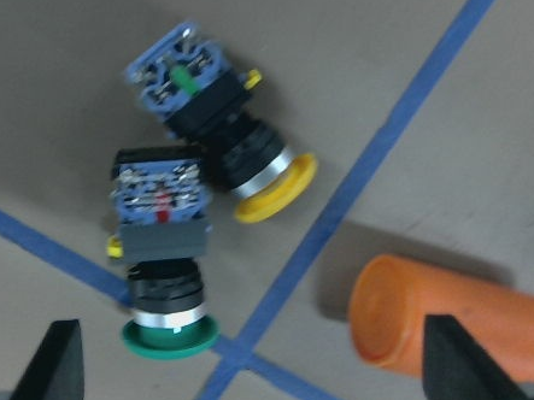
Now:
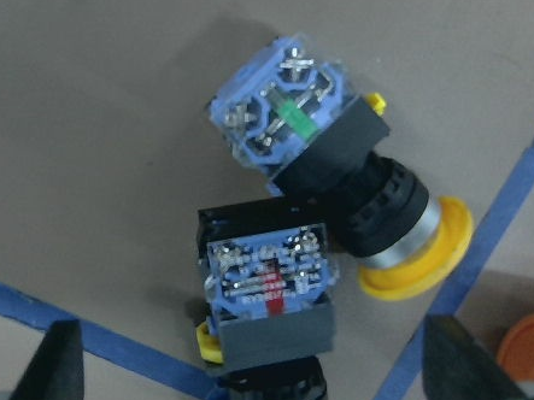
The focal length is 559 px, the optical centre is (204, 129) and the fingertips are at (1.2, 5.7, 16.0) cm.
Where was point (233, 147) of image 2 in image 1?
[135, 97]
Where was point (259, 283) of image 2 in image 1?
[151, 198]
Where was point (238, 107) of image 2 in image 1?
[142, 68]
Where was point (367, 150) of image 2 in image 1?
[237, 107]
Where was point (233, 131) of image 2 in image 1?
[137, 86]
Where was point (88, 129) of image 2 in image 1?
[38, 79]
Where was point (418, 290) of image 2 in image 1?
[269, 213]
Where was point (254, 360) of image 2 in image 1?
[145, 256]
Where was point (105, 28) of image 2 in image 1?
[56, 5]
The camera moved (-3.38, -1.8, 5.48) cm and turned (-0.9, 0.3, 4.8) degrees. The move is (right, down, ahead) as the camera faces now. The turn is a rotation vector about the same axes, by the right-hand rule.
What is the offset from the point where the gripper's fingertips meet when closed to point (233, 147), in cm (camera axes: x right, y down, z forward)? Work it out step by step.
Match in image 1: (135, 97)
Lens distortion: small
Without the rotation = (135, 97) rotated by (0.9, -0.3, -4.8) degrees = (129, 94)
Disparity in x = 129 − 233 = -104 px
Pixels from centre = 129 − 204 = -75 px
Depth = (focal length × move right − pixels from centre × move ahead) / disparity = (559 × (-3.38) − (-75) × 5.48) / (-104) = (-1889.42 − (-411)) / (-104) = -1478.42 / (-104) = 14.2 cm
Right of the camera = (x − centre x) × depth / focal length = (233 − 204) × 14.2 / 559 = 0.7 cm
Down from the camera = (y − centre y) × depth / focal length = (147 − 129) × 14.2 / 559 = 0.5 cm
Offset = (right, down, depth) − fingertips = (0.7, 0.5, 14.2) − (1.2, 5.7, 16.0) = (-0.5, -5.2, -1.8) cm
Would closing now pinch that exact spot? no
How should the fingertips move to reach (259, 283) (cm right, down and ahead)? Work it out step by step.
Match in image 1: (151, 198)
Lens distortion: small
Without the rotation = (151, 198) rotated by (0.9, -0.3, -4.8) degrees = (154, 193)
Disparity in x = 154 − 259 = -105 px
Pixels from centre = 154 − 204 = -50 px
Depth = (focal length × move right − pixels from centre × move ahead) / disparity = (559 × (-3.38) − (-50) × 5.48) / (-105) = (-1889.42 − (-274)) / (-105) = -1615.42 / (-105) = 15.4 cm
Right of the camera = (x − centre x) × depth / focal length = (259 − 204) × 15.4 / 559 = 1.5 cm
Down from the camera = (y − centre y) × depth / focal length = (283 − 129) × 15.4 / 559 = 4.2 cm
Offset = (right, down, depth) − fingertips = (1.5, 4.2, 15.4) − (1.2, 5.7, 16.0) = (0.3, -1.5, -0.6) cm
Would closing now pinch that exact spot? maybe
